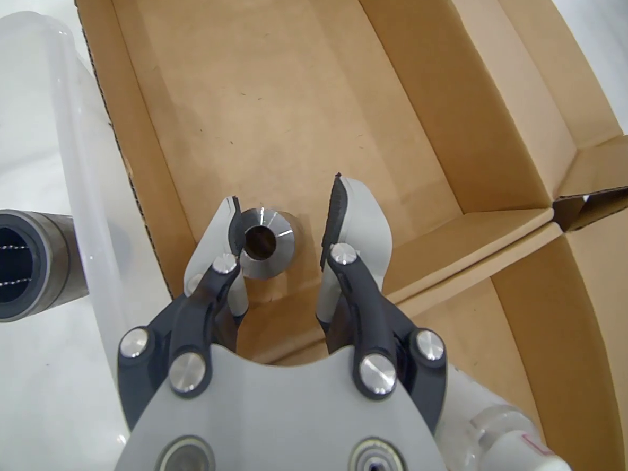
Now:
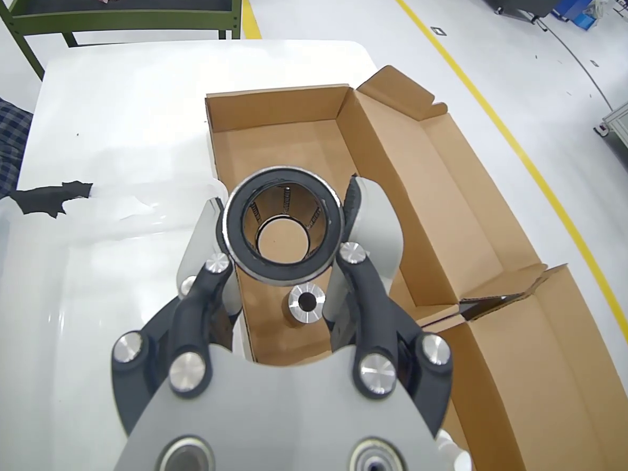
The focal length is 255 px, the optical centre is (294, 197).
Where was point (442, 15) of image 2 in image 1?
out of view
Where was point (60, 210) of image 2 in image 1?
out of view
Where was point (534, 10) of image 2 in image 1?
out of view
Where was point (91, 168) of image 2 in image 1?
out of view
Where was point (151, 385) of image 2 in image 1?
on the gripper
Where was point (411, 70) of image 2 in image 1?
out of view
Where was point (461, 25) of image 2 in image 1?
out of view
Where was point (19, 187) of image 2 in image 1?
out of view
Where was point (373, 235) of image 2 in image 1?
moved
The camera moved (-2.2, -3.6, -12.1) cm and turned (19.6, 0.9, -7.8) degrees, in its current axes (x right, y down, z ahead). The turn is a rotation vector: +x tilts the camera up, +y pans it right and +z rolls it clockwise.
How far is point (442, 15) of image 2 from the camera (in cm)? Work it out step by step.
Match in image 1: out of view, so can't triangulate
Estimated depth ~ 212.5 cm
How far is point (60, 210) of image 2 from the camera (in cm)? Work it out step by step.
Match in image 1: out of view, so can't triangulate
Estimated depth ~ 22.2 cm
